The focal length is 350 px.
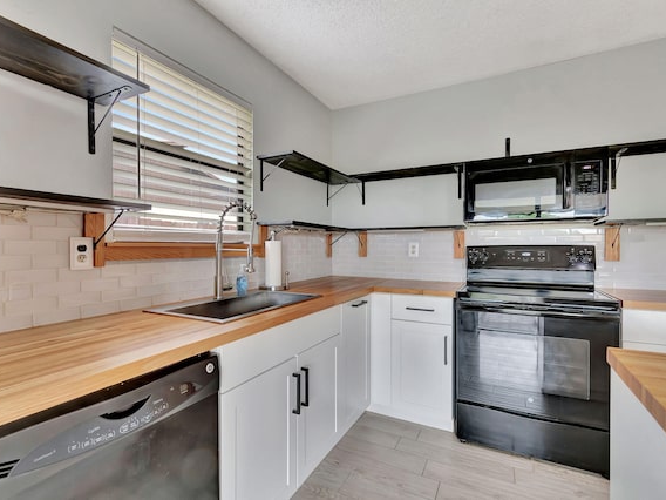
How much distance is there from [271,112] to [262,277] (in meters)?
1.16

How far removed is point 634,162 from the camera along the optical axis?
235cm

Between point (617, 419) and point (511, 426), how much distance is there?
1190 mm

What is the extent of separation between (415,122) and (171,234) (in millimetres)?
2189

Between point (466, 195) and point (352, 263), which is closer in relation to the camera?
point (466, 195)

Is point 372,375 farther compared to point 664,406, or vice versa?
point 372,375

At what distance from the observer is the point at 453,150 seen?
111 inches

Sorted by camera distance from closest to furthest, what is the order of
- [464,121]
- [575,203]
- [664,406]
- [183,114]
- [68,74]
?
[664,406] → [68,74] → [183,114] → [575,203] → [464,121]

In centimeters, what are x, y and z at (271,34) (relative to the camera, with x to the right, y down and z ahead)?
(-38, -130, 208)

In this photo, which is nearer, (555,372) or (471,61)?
(555,372)

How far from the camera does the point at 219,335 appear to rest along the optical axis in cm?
113

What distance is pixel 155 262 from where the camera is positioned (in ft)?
5.25

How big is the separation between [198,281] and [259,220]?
628mm

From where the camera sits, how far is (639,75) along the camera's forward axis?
234 centimetres

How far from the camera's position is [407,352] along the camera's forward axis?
7.58ft

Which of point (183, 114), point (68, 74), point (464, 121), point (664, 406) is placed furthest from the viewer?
point (464, 121)

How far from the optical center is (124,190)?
4.86 ft

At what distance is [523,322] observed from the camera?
2.01 meters

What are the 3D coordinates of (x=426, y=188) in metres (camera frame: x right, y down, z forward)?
(0.77, -0.51, 2.90)

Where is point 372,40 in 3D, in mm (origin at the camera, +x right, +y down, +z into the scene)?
(239, -1295, 2155)

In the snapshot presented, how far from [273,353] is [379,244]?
1.82 metres

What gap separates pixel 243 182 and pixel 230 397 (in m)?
1.37

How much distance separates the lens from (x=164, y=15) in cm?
162
